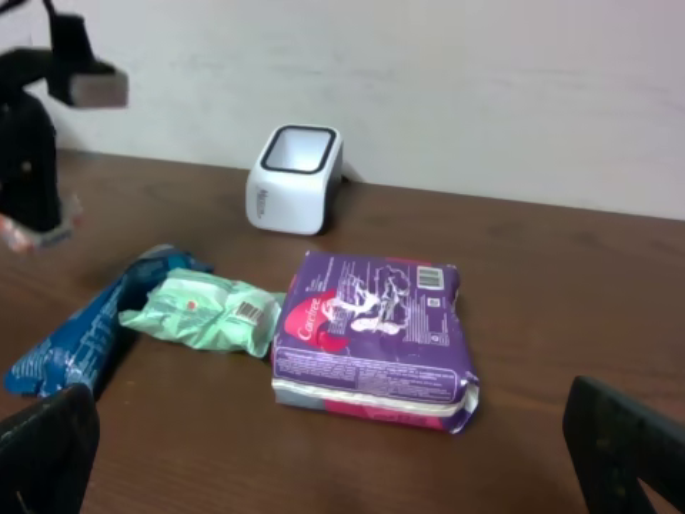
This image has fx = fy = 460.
- How does the purple package compare with the scanner in distance from the camera? Answer farther or closer.
= closer
- Regarding the picture, is the purple package down or up from the scanner?
= down
- Is the purple package under 6 inches across?
= yes
